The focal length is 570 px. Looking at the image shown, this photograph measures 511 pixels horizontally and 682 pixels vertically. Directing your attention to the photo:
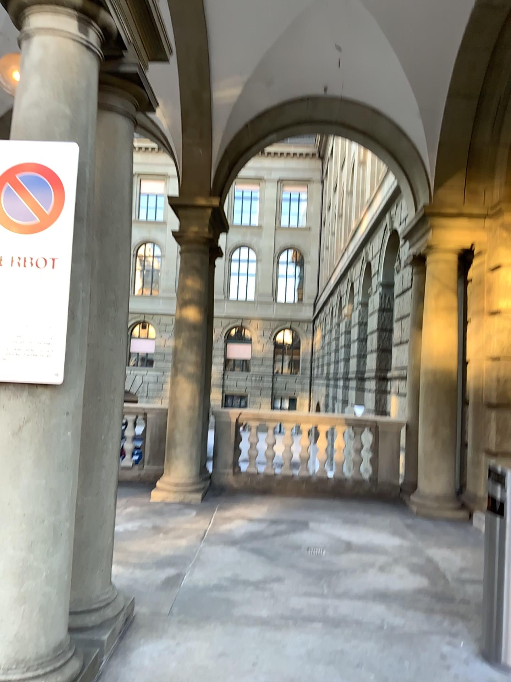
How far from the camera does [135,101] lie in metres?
3.28

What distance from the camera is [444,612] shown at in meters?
3.54

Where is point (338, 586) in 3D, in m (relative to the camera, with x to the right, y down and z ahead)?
(0.58, 1.75, 3.93)

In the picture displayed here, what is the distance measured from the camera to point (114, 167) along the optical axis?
321 centimetres

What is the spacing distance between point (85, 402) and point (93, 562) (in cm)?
88

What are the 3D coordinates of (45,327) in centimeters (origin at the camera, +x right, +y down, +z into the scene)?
(-86, -2, 234)

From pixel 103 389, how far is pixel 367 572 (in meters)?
2.52

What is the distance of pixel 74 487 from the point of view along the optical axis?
2586 mm

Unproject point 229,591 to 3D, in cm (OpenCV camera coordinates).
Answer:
(-17, 170, 374)

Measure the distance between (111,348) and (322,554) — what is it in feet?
8.83

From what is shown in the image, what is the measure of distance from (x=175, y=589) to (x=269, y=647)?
102cm

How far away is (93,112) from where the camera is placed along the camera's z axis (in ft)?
8.68

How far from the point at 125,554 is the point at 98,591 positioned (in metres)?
1.34

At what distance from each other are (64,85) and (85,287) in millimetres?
959

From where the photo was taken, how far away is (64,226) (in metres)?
2.37

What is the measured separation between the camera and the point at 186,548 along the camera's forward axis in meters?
4.63

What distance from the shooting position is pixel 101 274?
3068 millimetres

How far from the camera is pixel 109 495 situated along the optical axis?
3113 mm
